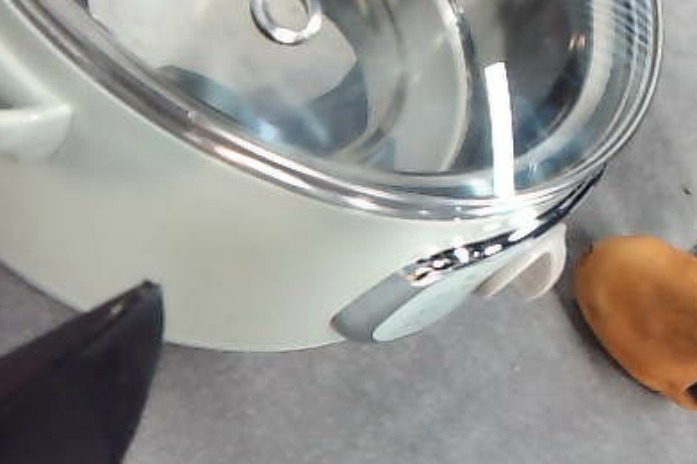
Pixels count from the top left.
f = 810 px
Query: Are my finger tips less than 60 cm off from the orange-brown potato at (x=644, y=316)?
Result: Yes.
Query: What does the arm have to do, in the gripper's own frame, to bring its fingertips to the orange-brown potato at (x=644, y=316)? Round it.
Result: Right: 9 cm, down: 13 cm and forward: 21 cm.
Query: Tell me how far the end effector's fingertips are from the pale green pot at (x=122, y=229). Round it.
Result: 12 cm.
